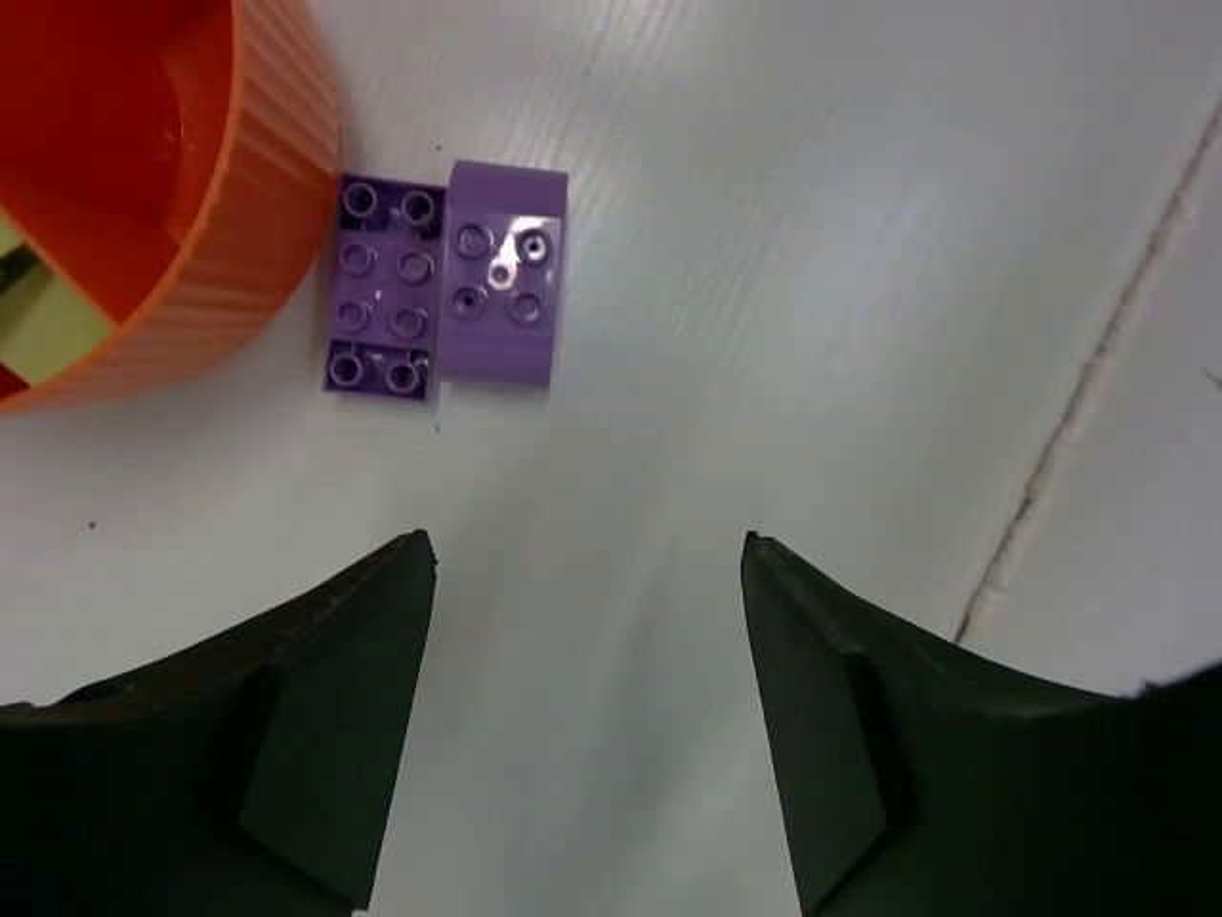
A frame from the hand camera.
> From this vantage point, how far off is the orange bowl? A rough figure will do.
19 cm
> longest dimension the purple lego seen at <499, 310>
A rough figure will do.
6 cm
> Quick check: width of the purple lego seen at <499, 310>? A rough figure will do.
3 cm
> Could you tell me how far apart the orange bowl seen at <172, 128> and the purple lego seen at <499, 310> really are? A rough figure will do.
10 cm
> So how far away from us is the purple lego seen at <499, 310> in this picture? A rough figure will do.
20 cm
